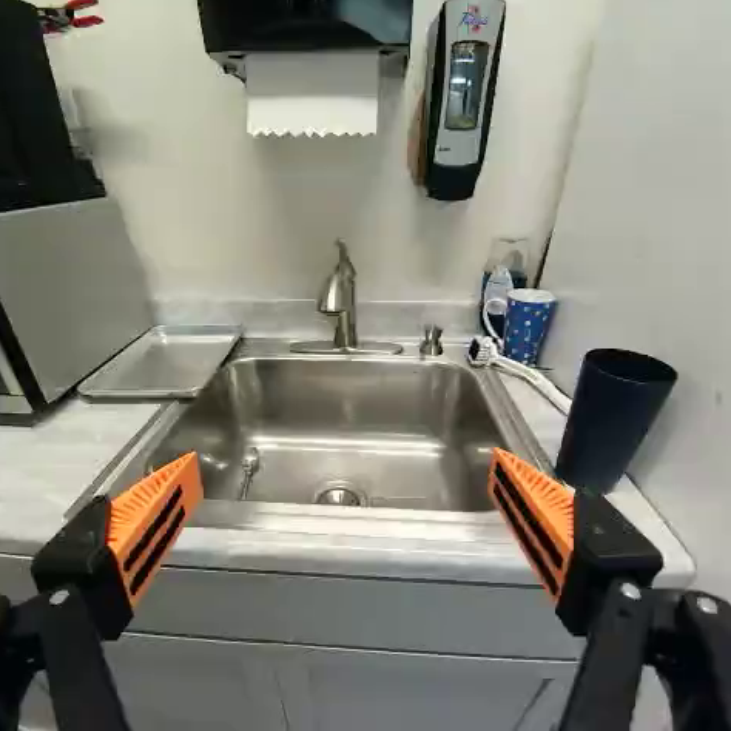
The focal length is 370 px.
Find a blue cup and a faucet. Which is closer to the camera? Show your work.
Blue cup: pixel (531, 310), depth: about 69.7 cm
Faucet: pixel (338, 298), depth: about 58.6 cm
Comparison: 58.6 < 69.7
Closer: faucet
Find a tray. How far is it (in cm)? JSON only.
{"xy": [175, 360], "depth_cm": 80.0}
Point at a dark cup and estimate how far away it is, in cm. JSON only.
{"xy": [623, 384], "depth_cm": 38.4}
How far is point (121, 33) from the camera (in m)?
0.664
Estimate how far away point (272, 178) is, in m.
0.778
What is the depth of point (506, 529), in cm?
42.2
